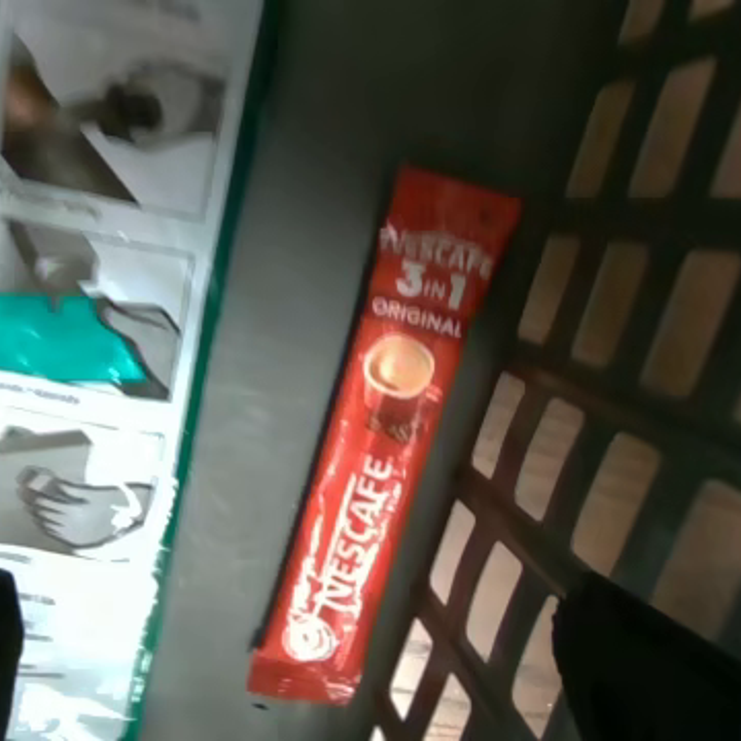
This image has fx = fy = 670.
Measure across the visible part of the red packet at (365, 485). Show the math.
True span ≈ 15.9 cm
Edge pixels: (297, 699), (462, 183)
Span in pixels = √((462 − 297)² + (699 − 183)²) = 542 px
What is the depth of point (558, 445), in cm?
15.0
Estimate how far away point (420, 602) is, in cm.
19.0
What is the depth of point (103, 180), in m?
0.165
